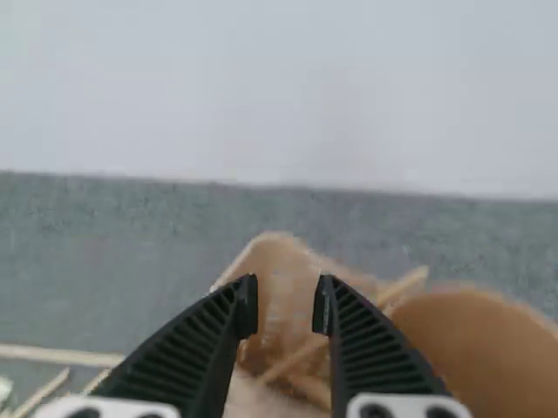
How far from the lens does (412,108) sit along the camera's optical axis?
1.269 ft

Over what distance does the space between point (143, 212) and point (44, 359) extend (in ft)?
0.50

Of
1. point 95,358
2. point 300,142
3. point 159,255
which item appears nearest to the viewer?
point 95,358

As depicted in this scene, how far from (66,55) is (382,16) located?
27.2 centimetres

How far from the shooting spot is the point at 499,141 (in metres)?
0.41

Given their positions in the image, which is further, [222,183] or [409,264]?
[222,183]

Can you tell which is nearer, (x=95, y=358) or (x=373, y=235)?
(x=95, y=358)

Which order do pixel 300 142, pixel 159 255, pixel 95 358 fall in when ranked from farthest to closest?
pixel 300 142, pixel 159 255, pixel 95 358

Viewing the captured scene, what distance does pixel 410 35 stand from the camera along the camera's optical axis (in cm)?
33.6

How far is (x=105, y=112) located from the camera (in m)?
0.39

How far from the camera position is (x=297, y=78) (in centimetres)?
36.4

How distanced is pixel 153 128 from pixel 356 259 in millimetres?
244

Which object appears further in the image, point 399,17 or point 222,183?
point 222,183

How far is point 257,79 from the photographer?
0.36 meters

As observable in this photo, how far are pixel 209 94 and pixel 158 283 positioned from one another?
0.18m

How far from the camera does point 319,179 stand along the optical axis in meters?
0.45

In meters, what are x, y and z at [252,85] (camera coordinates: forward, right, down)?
(0.369, -0.021, -0.112)

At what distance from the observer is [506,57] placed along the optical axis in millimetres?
347

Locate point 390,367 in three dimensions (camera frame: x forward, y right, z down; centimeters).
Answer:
(8.5, 2.5, 3.5)

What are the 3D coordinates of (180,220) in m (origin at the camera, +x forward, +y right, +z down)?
(0.399, -0.095, 0.016)

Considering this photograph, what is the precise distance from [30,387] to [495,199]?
0.49 m

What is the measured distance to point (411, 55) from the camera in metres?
0.35

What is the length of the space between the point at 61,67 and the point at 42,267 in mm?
180
